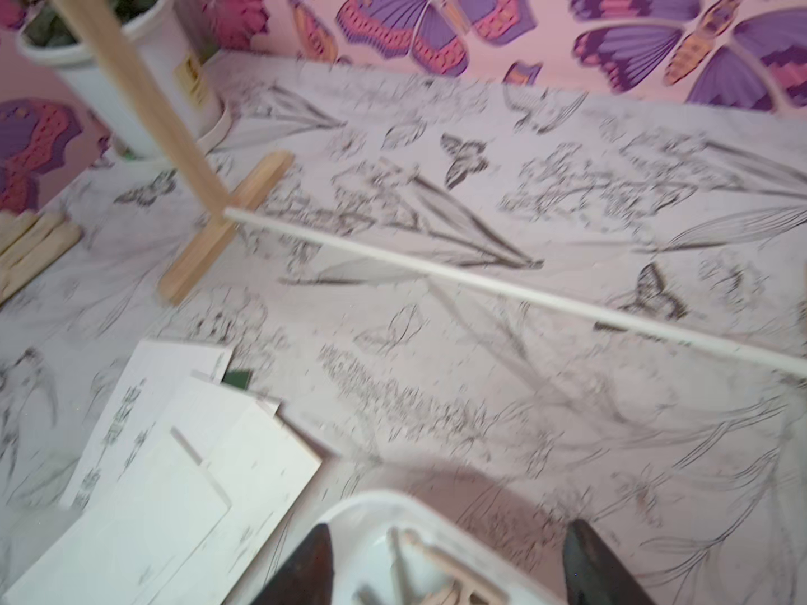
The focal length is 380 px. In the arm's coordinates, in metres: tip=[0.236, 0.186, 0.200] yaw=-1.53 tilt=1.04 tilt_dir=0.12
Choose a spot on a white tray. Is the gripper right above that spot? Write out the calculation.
White tray: at (374, 500)
Going straight down, the gripper lands at: (481, 568)
Offset right in the image ≈ -0.062 m
Offset up in the image ≈ 0.032 m
Image right, in the arm's axes = (cos(yaw), sin(yaw)) = (cos(-1.53), sin(-1.53)) = (0.041, -0.999)
Image up, in the arm's axes = (-sin(yaw), cos(yaw)) = (0.999, 0.041)
Move = offset right × image right + offset up × image up = -0.062 × (0.041, -0.999) + 0.032 × (0.999, 0.041) = (0.029, 0.063) m
New position = tip + move = (0.236, 0.186) + (0.029, 0.063) = (0.265, 0.249) m
Distance to move = √(0.029² + 0.063²) = 0.069 m
Lined up (within 0.02 m)? 0.069 ≥ 0.02, so no
